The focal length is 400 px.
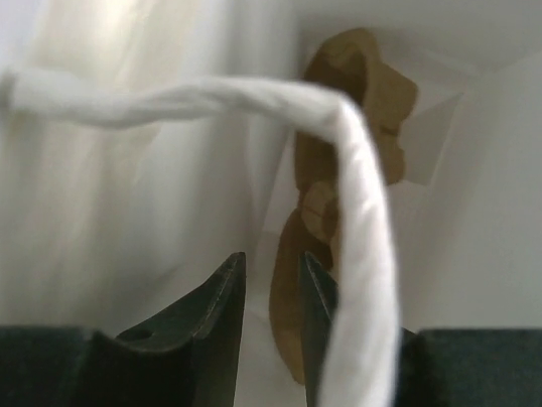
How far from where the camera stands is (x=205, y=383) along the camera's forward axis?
0.229 feet

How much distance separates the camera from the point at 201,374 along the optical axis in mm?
67

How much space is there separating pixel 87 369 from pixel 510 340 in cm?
3.6

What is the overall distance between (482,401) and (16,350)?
37 mm

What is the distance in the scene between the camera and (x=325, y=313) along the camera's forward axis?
0.288ft

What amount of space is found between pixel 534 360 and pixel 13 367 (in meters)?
0.042

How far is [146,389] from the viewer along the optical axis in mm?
48

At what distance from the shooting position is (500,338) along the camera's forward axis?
32 mm

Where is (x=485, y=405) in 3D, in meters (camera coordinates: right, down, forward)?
(0.016, 0.015, 0.029)

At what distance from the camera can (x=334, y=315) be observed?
0.281ft

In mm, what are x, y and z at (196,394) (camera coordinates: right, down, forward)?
(-12, 31, 63)

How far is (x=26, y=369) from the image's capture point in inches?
1.23

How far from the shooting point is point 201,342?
2.72 inches

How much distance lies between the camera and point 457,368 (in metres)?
0.031

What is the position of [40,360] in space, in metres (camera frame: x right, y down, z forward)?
(-0.019, 0.013, 0.032)

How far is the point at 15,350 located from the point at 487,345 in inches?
1.54
